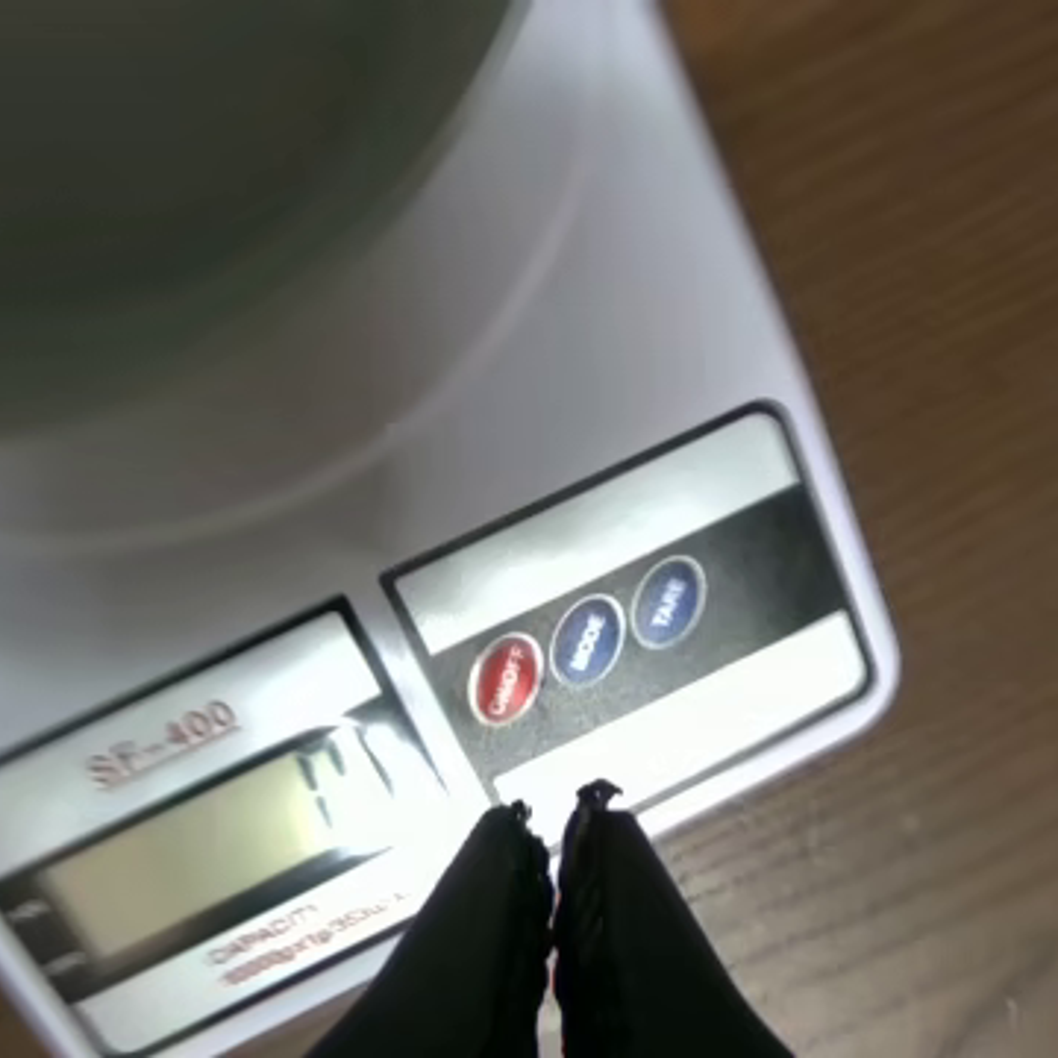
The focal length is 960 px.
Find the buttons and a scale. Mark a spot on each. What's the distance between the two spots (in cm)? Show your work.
Buttons: pixel (592, 639), depth: about 15.3 cm
Scale: pixel (747, 324), depth: about 14.8 cm
Difference across the image: about 5.5 cm
Depth difference = 15.3 - 14.8 = 0.5 cm
Straight-line distance = sqrt(difference across the image^2 + depth difference^2) = sqrt(5.5^2 + 0.5^2) = 5.5 cm
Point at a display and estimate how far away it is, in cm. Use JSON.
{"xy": [204, 862], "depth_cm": 14.8}
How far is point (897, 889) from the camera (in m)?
0.186
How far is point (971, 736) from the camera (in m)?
0.185
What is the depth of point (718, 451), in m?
0.150
